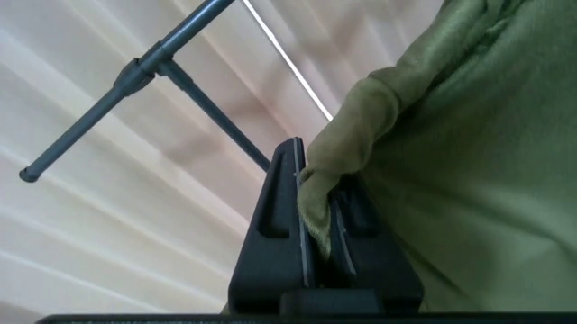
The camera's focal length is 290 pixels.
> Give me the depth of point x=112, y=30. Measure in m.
0.564 m
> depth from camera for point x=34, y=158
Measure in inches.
27.2 in
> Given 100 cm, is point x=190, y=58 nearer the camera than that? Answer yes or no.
Yes
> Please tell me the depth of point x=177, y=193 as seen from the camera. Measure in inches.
33.3 in
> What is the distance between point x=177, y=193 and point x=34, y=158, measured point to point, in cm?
33.7 cm
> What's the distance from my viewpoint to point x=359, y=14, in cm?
64.0 cm
